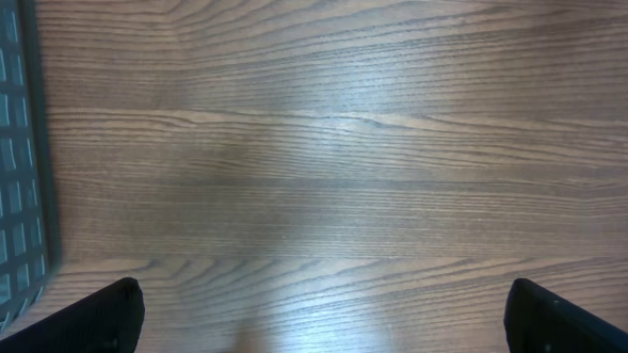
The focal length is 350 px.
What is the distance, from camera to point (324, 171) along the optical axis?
1.246 ft

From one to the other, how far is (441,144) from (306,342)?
0.903 feet

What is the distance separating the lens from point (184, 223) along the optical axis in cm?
37.8

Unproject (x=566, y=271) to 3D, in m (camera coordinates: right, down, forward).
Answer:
(0.305, 0.114, 0.410)

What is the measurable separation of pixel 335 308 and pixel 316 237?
0.09 m

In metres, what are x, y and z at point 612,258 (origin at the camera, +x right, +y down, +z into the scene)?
(0.362, 0.099, 0.412)

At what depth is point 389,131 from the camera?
37.9 centimetres

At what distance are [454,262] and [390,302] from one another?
88 mm

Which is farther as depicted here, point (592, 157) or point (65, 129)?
point (592, 157)

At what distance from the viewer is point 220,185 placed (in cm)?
37.5

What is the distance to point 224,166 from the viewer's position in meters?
0.37

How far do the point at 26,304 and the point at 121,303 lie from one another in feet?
1.06

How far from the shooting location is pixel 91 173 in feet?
1.20

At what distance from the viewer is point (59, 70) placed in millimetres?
353

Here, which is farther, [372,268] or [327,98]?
[372,268]

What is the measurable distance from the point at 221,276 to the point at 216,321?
54 mm

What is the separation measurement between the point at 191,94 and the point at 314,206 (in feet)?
0.58

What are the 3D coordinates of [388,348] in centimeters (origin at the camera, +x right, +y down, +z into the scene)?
(8.9, 20.4, 40.9)

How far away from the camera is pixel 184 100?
1.191ft

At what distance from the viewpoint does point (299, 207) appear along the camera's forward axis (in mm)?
383
